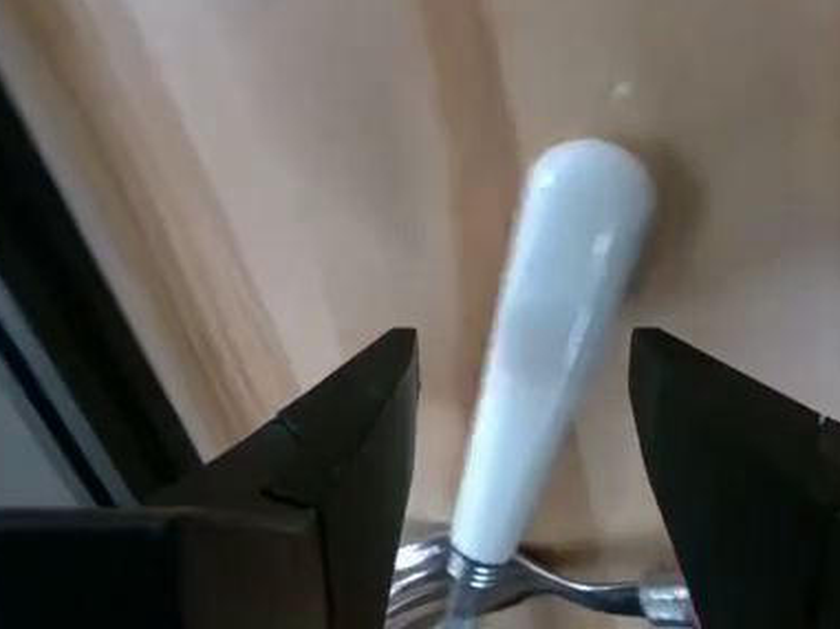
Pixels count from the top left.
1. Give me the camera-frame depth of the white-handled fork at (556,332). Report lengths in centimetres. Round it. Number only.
11
